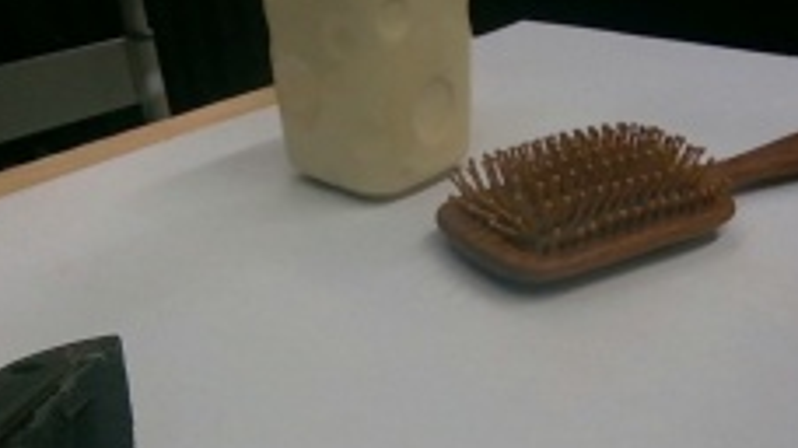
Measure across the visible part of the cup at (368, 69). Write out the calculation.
True size ≈ 9.7 cm
Endpoints: (275, 74), (467, 65)
Size in pixels = √((467 - 275)² + (74 - 65)²) = 192 px
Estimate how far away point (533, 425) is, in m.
0.247
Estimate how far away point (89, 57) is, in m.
1.694
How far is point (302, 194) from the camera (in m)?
0.404
